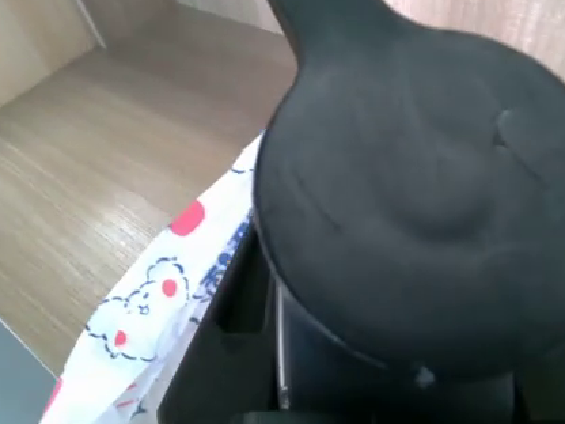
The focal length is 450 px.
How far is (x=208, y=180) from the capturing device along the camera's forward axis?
0.489 meters

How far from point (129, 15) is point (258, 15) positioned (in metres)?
0.191

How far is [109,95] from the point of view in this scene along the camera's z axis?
2.059ft

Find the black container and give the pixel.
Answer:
(433, 208)

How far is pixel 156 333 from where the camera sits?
269 millimetres

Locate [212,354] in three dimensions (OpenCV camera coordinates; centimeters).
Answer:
(-1.2, 2.5, 8.1)

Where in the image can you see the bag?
(148, 317)

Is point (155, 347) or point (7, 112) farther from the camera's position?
point (7, 112)

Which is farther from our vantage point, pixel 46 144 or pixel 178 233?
pixel 46 144

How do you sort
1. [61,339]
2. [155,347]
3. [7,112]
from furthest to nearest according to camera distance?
[7,112]
[61,339]
[155,347]

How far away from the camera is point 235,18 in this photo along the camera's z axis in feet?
2.208

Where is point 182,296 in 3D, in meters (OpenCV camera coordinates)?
(-0.061, 0.053, 0.284)

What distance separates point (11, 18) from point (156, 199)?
0.327 meters

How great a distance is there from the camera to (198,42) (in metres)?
0.688

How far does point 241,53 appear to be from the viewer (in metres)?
0.651

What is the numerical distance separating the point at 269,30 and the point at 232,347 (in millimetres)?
665

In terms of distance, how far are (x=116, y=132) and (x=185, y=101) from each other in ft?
0.306

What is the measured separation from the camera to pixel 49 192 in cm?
51.8

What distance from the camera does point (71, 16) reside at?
2.102ft
